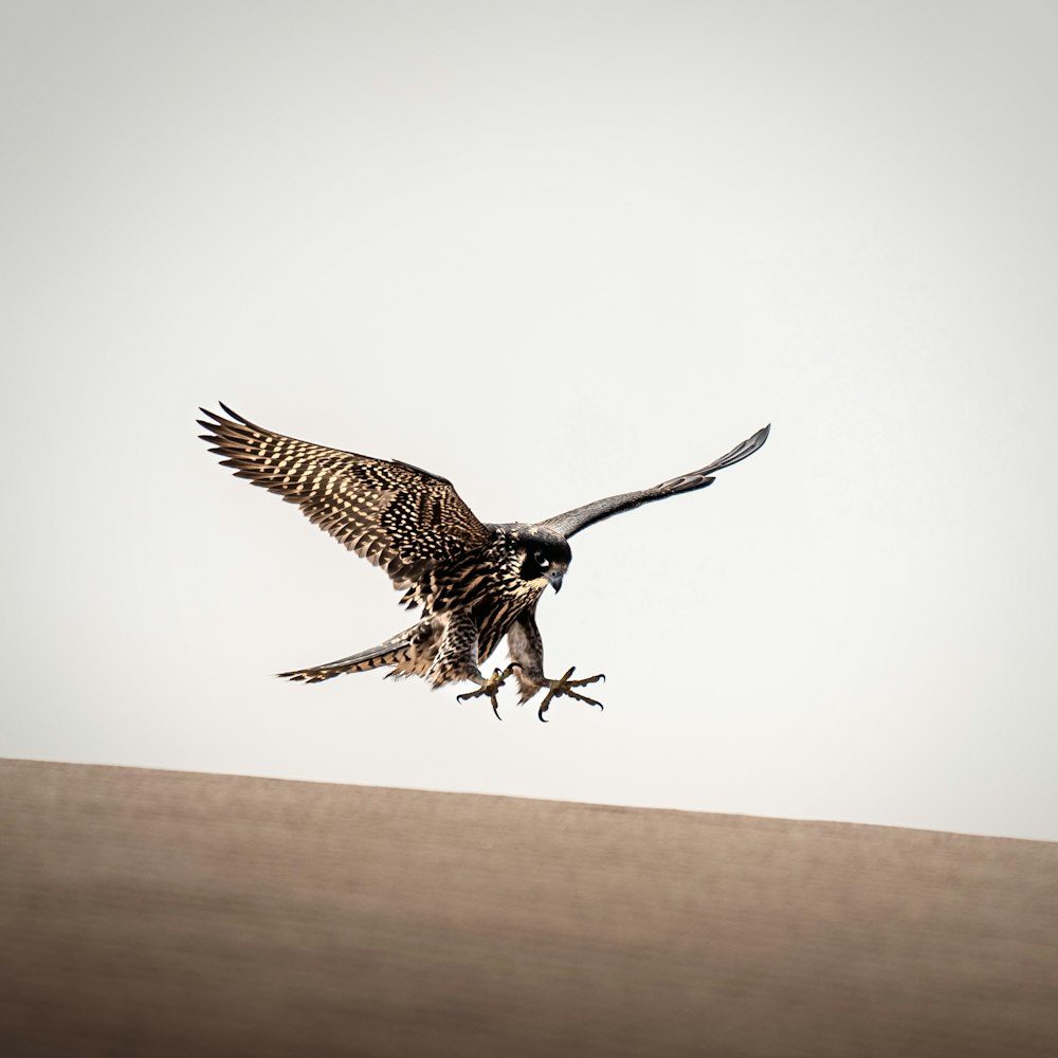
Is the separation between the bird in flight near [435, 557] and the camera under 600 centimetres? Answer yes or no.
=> yes
